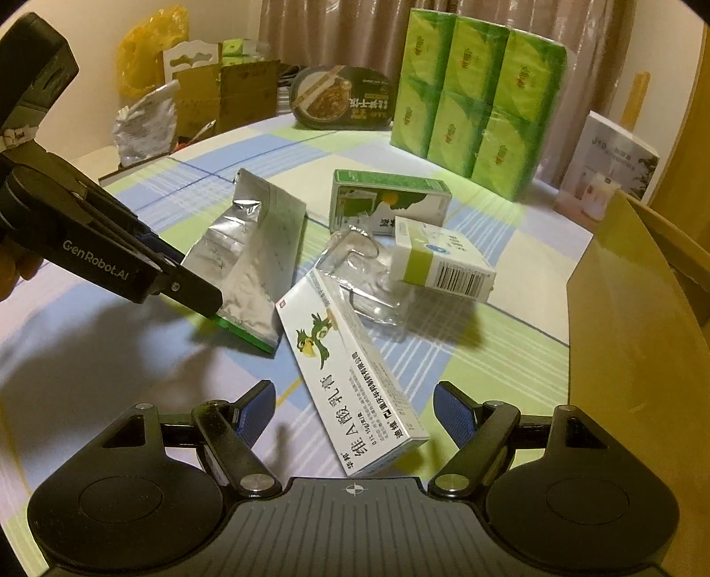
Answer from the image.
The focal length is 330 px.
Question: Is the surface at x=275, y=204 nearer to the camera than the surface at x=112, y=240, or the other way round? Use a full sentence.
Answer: Weighing the surface at x=112, y=240 against the surface at x=275, y=204 for camera distance, the nearer is the surface at x=112, y=240.

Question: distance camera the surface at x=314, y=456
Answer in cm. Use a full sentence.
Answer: Looking through the camera, the surface at x=314, y=456 is about 16.7 cm away.

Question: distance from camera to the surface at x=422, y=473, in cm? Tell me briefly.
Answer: The surface at x=422, y=473 sits 16.6 cm from the camera.

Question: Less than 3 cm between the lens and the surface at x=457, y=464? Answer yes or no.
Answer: No.

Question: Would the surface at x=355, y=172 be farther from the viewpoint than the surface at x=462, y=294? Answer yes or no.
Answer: Yes.

